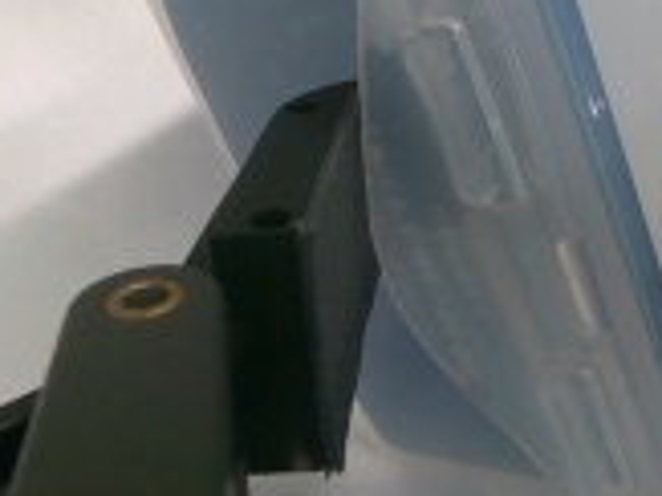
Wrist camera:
pixel <22, 184> compared to pixel <448, 306>, nearer - Pixel <448, 306>
pixel <546, 152> distance from viewpoint - 9.2 centimeters
depth at pixel <594, 302> - 9.7 centimeters
distance between pixel <448, 306> and pixel <594, 302> - 2.2 centimeters
